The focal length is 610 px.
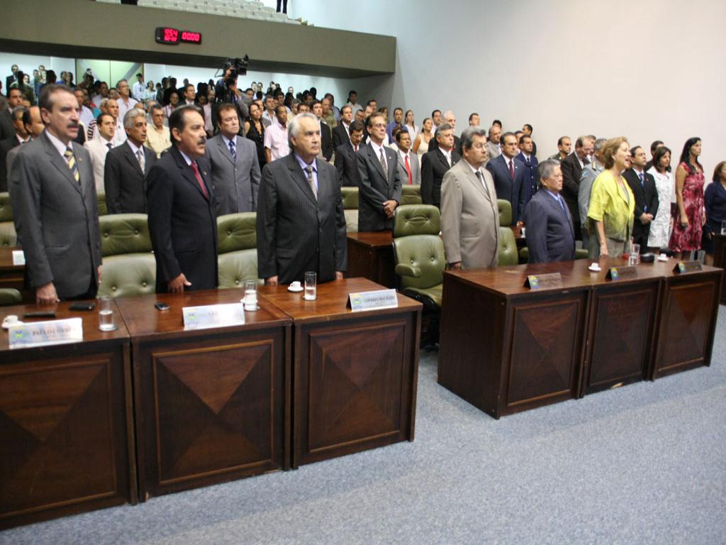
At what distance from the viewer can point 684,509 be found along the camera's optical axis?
2414 millimetres

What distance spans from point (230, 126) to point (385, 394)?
2.42m

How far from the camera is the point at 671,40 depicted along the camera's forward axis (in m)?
6.87

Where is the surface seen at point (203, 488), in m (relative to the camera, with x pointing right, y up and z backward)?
(-0.63, -0.85, -2.37)

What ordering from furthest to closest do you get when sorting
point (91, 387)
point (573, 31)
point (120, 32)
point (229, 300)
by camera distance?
point (120, 32) > point (573, 31) > point (229, 300) > point (91, 387)

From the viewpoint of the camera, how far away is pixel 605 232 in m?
4.53

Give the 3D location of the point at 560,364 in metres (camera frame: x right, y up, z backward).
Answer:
(1.09, -0.51, -3.34)

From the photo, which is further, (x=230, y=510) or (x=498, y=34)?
(x=498, y=34)

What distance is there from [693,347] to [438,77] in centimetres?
793

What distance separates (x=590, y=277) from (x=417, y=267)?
1.10 m

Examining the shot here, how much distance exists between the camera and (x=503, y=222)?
5.17 metres

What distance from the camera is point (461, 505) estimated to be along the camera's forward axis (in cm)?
236

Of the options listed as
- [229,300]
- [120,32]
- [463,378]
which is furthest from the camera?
[120,32]

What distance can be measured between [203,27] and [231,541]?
9.90 metres

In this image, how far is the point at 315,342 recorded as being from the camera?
247 cm

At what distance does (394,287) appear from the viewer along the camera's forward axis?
14.1ft

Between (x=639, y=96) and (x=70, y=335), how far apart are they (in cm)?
715

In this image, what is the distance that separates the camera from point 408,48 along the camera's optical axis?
1168 centimetres

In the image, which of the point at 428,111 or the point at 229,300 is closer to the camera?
the point at 229,300

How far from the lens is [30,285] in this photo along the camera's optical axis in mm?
2584

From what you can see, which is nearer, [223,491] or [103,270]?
[223,491]

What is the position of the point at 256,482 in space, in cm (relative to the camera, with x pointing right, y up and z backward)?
(-43, -85, -244)

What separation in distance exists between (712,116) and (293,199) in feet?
18.6
